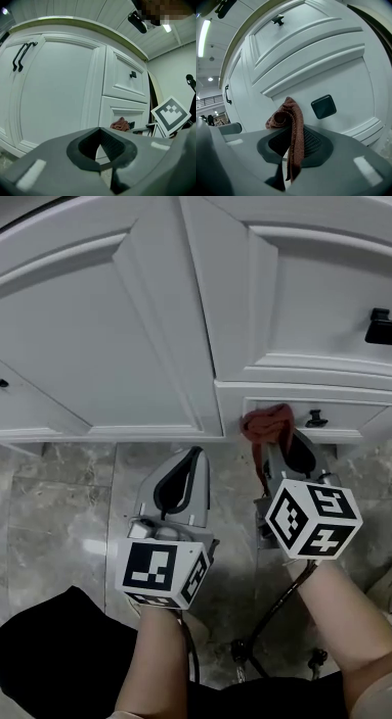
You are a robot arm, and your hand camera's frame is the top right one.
Prompt: gripper aperture needed for the knob at pixel (324, 106) in centimetres? Number only.
Response: 3.2

Prompt: i need the depth for the knob at pixel (324, 106)
(Unit: centimetres) Number only.
Response: 7.7

Prompt: Based on this photo, what's the distance between the knob at pixel (324, 106) and the cloth at pixel (298, 132) in centimetres? Number only.
Response: 5.7

